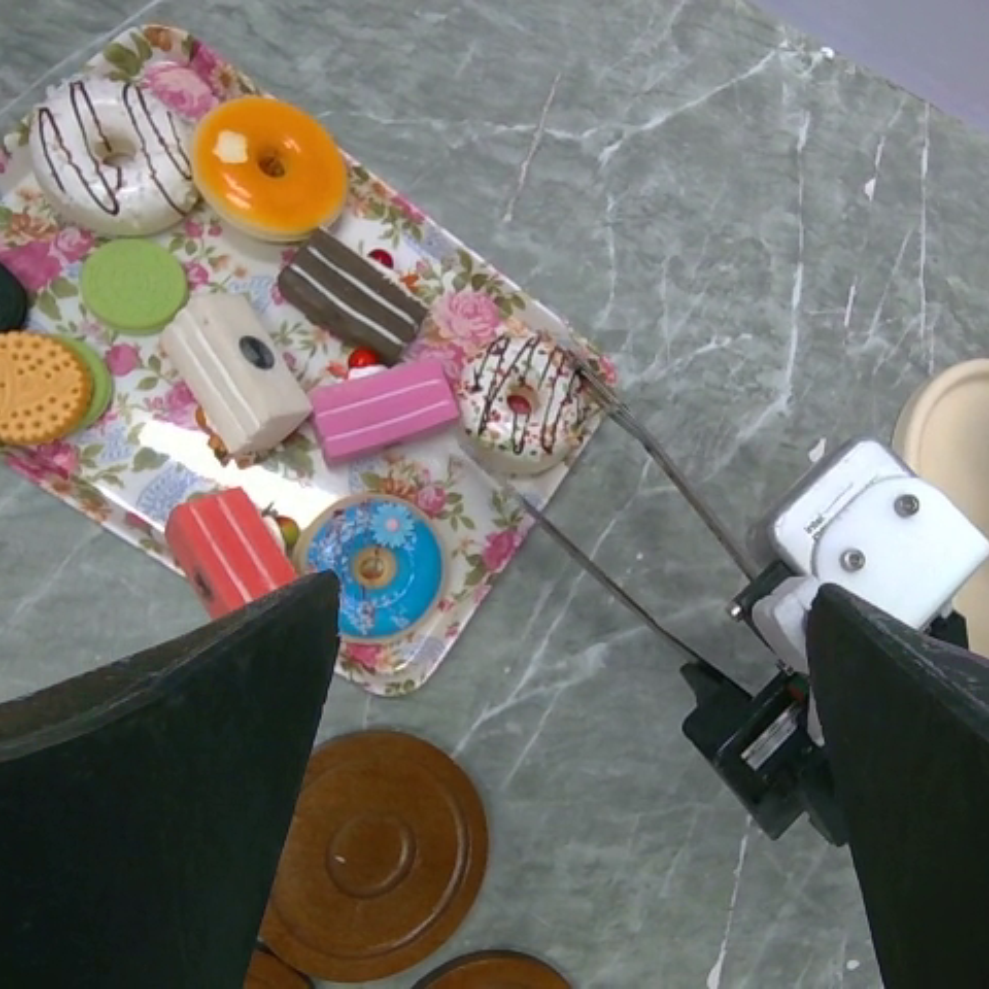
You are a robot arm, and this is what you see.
Which horizontal direction should the floral tray at (141, 462) be moved so that it is in the centre of the image, not off to one side?
right
I need the white doughnut at (108, 149) lined up with the gripper without moving the gripper. Should I move it left or right, as it appears in the image?
right
Must the orange doughnut at (268, 165) travel right to line up horizontally with the gripper, which stays where it is? Return a boolean.
true
In this photo, which way must the orange doughnut at (268, 165) travel vertically to reach the floral tray at (141, 462): up or down?
down
In the image, to move the white doughnut at (108, 149) to the floral tray at (141, 462), is the direction down or up?
down
